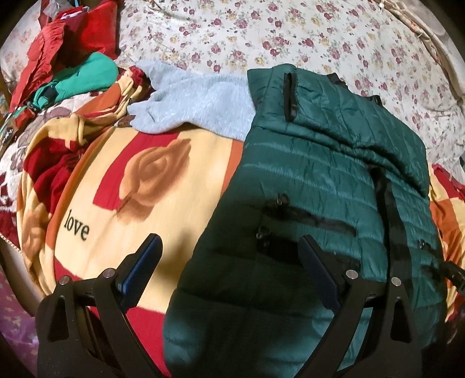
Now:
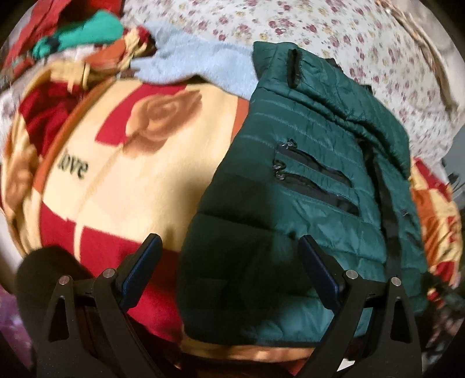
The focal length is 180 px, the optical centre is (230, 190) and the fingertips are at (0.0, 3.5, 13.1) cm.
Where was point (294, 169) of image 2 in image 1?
[284, 230]
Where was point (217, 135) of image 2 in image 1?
[203, 196]
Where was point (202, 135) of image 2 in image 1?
[187, 200]
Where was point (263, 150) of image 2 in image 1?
[246, 217]
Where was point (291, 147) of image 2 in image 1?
[281, 205]
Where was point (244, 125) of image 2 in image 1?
[231, 182]
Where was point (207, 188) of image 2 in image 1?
[188, 262]
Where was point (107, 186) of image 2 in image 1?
[105, 250]
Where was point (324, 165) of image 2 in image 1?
[322, 217]
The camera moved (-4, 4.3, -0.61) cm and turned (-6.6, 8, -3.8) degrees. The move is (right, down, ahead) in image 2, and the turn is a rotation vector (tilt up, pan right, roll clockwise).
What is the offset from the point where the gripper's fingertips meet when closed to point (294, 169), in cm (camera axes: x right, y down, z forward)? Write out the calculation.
In image 1: (284, 230)
Lens distortion: too large to triangulate
Depth by eye ≈ 17.1 cm
Right of the camera ≈ 6.5 cm
Down from the camera ≈ -2.1 cm
From the fingertips = (right, down, depth) - fingertips = (6.5, -2.1, 17.1) - (0.0, 3.5, 13.1) = (6.5, -5.6, 4.0) cm
Would closing now pinch that exact spot? no
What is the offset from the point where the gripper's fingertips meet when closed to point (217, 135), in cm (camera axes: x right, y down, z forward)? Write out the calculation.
In image 1: (203, 196)
Lens distortion: small
Corrected for the turn = (203, 196) rotated by (6.6, -8, 3.8) degrees = (177, 172)
Disparity in x = 177 - 217 = -40 px
Pixels from centre = 177 - 230 = -53 px
Depth = (focal length · move right - pixels from centre · move ahead) / disparity = (180 · (-4) - (-53) · (-0.61)) / (-40) = (-720 - 32.33) / (-40) = -752.33 / (-40) = 18.8 cm
Right of the camera ≈ -1.4 cm
Down from the camera ≈ -6.0 cm
From the fingertips = (right, down, depth) - fingertips = (-1.4, -6.0, 18.8) - (0.0, 3.5, 13.1) = (-1.4, -9.5, 5.7) cm
Would closing now pinch that exact spot? no
